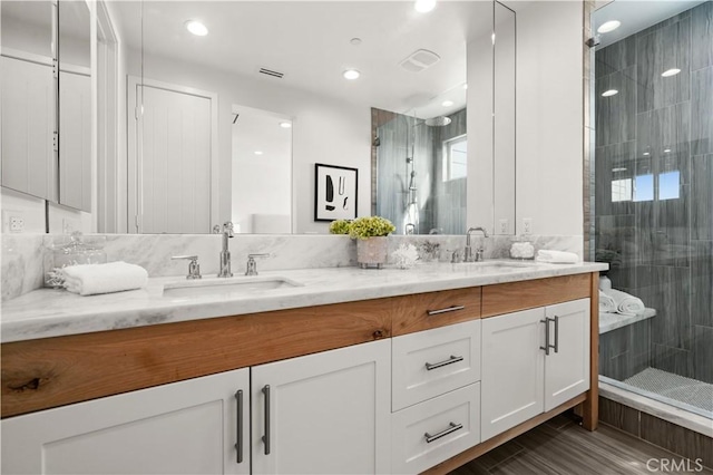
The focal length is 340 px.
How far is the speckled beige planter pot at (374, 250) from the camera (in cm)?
155.7
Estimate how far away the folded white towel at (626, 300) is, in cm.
220.7
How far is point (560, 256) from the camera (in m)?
1.87
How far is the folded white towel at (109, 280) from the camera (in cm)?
87.9
